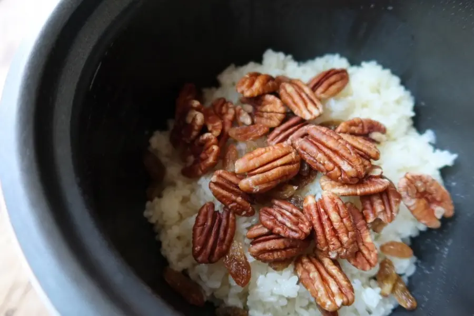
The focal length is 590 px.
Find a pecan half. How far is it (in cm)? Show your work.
Position in the image: (331, 155)
Edge pixels: (302, 136), (363, 176)
Span in the image = √((363 − 302)² + (176 − 136)²) = 73 px
True span ≈ 2.9 cm
Distance from the camera = focal length × true span / span in the image = 590 × 2.9 / 73 = 23.4 cm
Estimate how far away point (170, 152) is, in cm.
26.4
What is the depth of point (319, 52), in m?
0.28
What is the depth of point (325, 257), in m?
0.23
